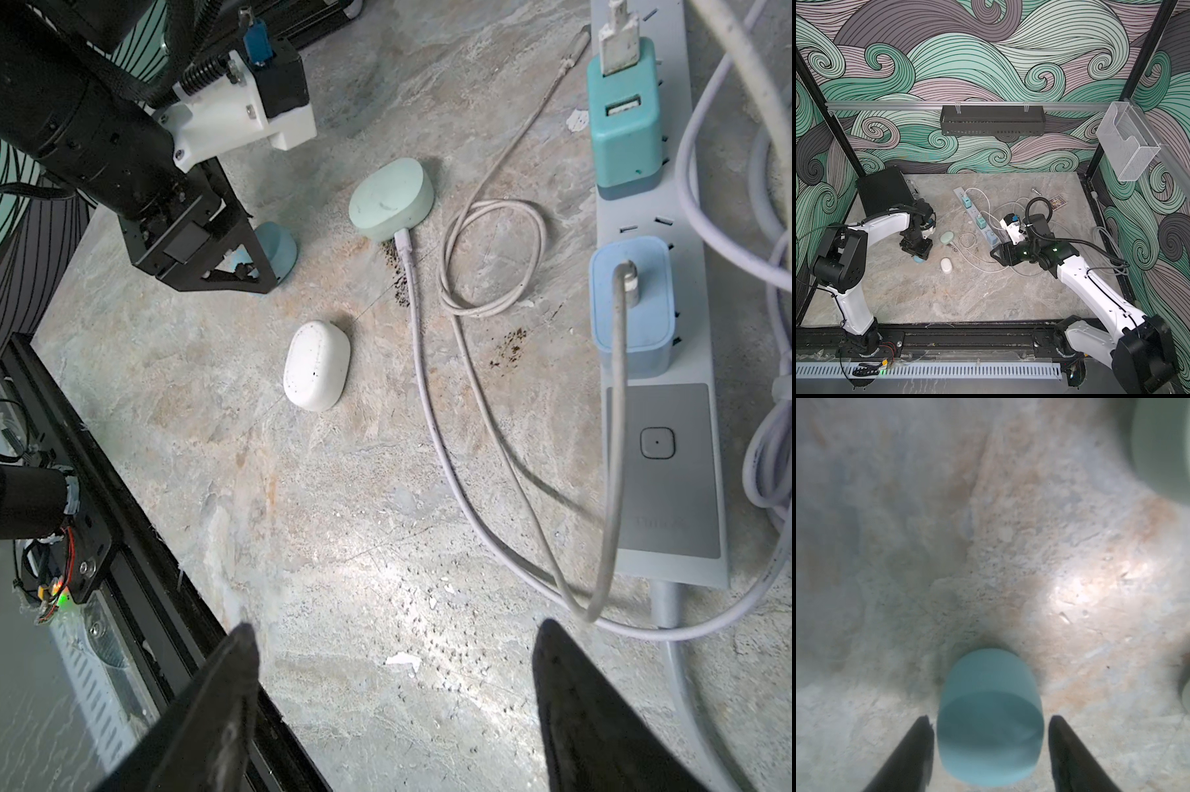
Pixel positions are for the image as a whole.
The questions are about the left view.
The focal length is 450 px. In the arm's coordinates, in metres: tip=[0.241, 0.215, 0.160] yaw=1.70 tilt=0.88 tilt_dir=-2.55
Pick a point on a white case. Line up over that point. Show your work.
White case: at (314, 365)
Spot straight below the gripper: (529, 585)
Gap right in the picture: about -0.124 m
Gap up in the picture: about 0.122 m
Picture right, in the arm's axes = (cos(yaw), sin(yaw)) = (cos(1.70), sin(1.70)) = (-0.129, 0.992)
Picture up, in the arm's axes = (-sin(yaw), cos(yaw)) = (-0.992, -0.129)
Move = gap right * picture right + gap up * picture up = -0.124 * (-0.129, 0.992) + 0.122 * (-0.992, -0.129) = (-0.105, -0.139) m
New position = tip + move = (0.241, 0.215) + (-0.105, -0.139) = (0.136, 0.076) m
Length of the move = sqrt((-0.105)^2 + (-0.139)^2) = 0.174 m
Lined up to begin with (within 0.02 m)? 0.174 >= 0.02, so no
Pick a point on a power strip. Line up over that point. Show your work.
Power strip: at (665, 480)
Spot straight below the gripper: (529, 585)
Gap right in the picture: about 0.063 m
Gap up in the picture: about 0.042 m
Picture right, in the arm's axes = (cos(yaw), sin(yaw)) = (cos(1.70), sin(1.70)) = (-0.129, 0.992)
Picture up, in the arm's axes = (-sin(yaw), cos(yaw)) = (-0.992, -0.129)
Move = gap right * picture right + gap up * picture up = 0.063 * (-0.129, 0.992) + 0.042 * (-0.992, -0.129) = (-0.050, 0.057) m
New position = tip + move = (0.241, 0.215) + (-0.050, 0.057) = (0.191, 0.272) m
Length of the move = sqrt((-0.050)^2 + 0.057^2) = 0.076 m
Lined up to begin with (within 0.02 m)? 0.076 >= 0.02, so no
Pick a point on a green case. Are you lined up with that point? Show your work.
Green case: at (391, 199)
Spot straight below the gripper: (529, 585)
Gap right in the picture: about -0.067 m
Gap up in the picture: about 0.222 m
Picture right, in the arm's axes = (cos(yaw), sin(yaw)) = (cos(1.70), sin(1.70)) = (-0.129, 0.992)
Picture up, in the arm's axes = (-sin(yaw), cos(yaw)) = (-0.992, -0.129)
Move = gap right * picture right + gap up * picture up = -0.067 * (-0.129, 0.992) + 0.222 * (-0.992, -0.129) = (-0.212, -0.095) m
New position = tip + move = (0.241, 0.215) + (-0.212, -0.095) = (0.029, 0.120) m
Length of the move = sqrt((-0.212)^2 + (-0.095)^2) = 0.232 m
Lined up (within 0.02 m)? 0.232 >= 0.02, so no
